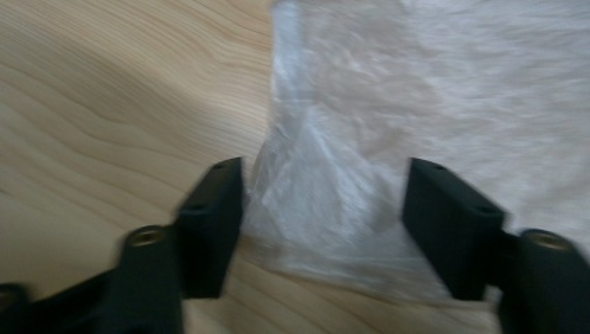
Prompt: The spot at [387, 67] from the spot at [28, 251], distance?
A) 14 inches
B) 6 inches
Response: B

Prompt: The spot at [52, 123] from the spot at [42, 48], distance?
Response: 2 inches

Prompt: The spot at [429, 181] from the spot at [230, 240], distance?
A) 2 inches
B) 5 inches
C) 1 inch
D) 3 inches
Response: A

Prompt: What's the depth to the spot at [230, 240]?
A) 1 inch
B) 3 inches
C) 7 inches
Response: B

